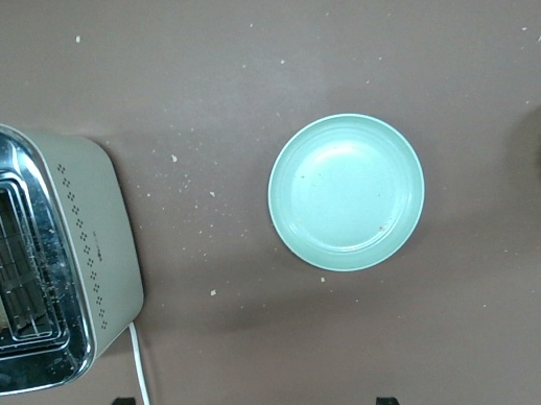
Operator: Which of the blue plate at pixel (346, 186) and the toaster is at the greater distance from the camera?
[A] the blue plate
[B] the toaster
Robot: A
Operator: how wide would u say the blue plate at pixel (346, 186) is
[A] 0.048 m
[B] 0.199 m
[C] 0.098 m
[D] 0.405 m
Robot: B
